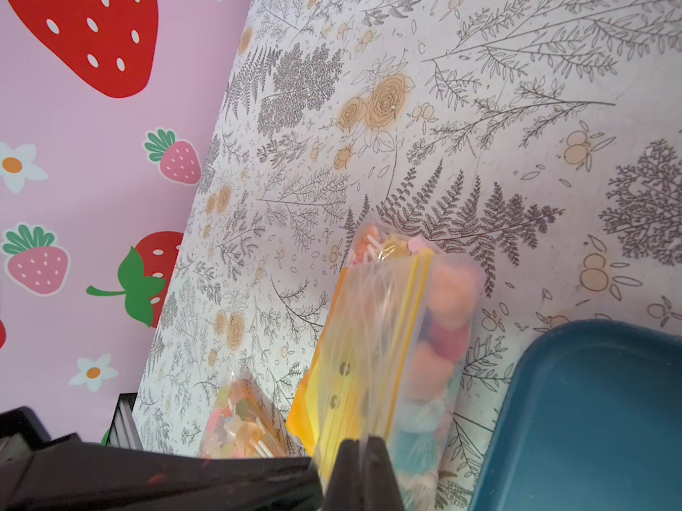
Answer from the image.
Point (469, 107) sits 8.6 inches from the camera.
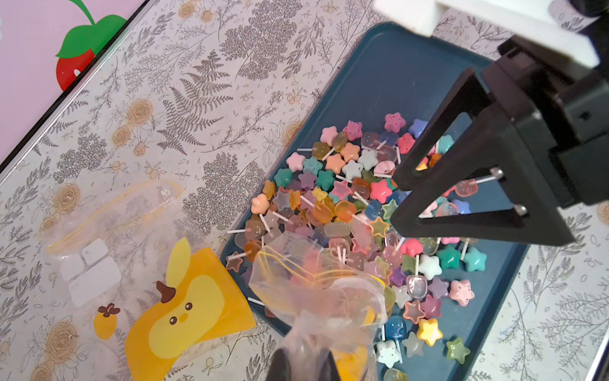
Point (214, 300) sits 12.6 inches from the camera.
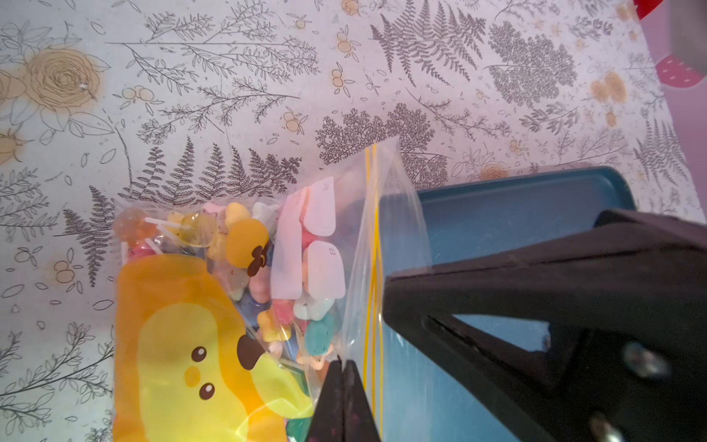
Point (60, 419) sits 5.5 inches from the camera.
